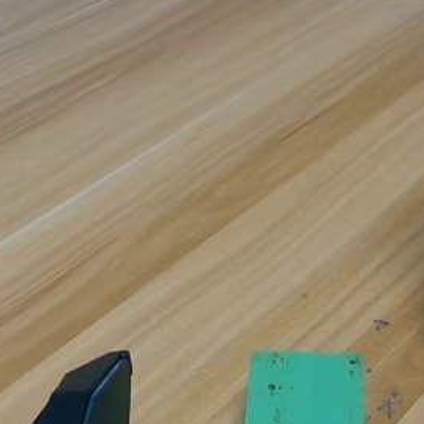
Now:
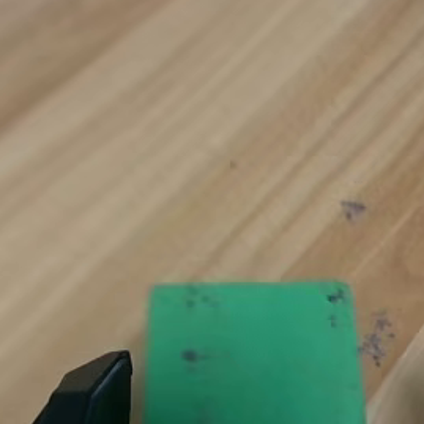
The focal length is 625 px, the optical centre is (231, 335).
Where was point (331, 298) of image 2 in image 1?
[352, 362]
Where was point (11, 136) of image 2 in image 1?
[168, 273]
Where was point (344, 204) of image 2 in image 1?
[375, 321]
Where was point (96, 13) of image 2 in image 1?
[223, 201]
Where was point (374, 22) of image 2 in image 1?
[403, 209]
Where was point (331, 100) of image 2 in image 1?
[371, 257]
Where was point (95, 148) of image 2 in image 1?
[219, 282]
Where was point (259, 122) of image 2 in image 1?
[323, 269]
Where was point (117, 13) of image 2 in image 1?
[236, 202]
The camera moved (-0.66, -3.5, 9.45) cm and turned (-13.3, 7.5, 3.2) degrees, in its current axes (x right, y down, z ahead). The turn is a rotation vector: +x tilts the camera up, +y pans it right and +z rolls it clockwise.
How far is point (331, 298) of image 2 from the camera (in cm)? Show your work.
Match in image 1: (352, 362)
Lens distortion: small
Corrected for the turn = (352, 362) rotated by (13.3, -7.5, -3.2) degrees = (267, 212)
Disparity in y = 212 - 298 = -86 px
Pixels from centre = 212 - 335 = -123 px
Depth = (focal length * move down - pixels from centre * move ahead) / disparity = (625 * (-3.5) - (-123) * 9.45) / (-86) = (-2187.5 - (-1162.35)) / (-86) = -1025.15 / (-86) = 11.9 cm
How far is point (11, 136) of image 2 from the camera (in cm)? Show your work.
Match in image 1: (168, 273)
Lens distortion: small
Corrected for the turn = (168, 273) rotated by (13.3, -7.5, -3.2) degrees = (70, 123)
Disparity in x = 70 - 11 = 59 px
Pixels from centre = 70 - 231 = -161 px
Depth = (focal length * move right - pixels from centre * move ahead) / disparity = (625 * (-0.66) - (-161) * 9.45) / 59 = (-412.5 - (-1521.45)) / 59 = 1108.95 / 59 = 18.8 cm
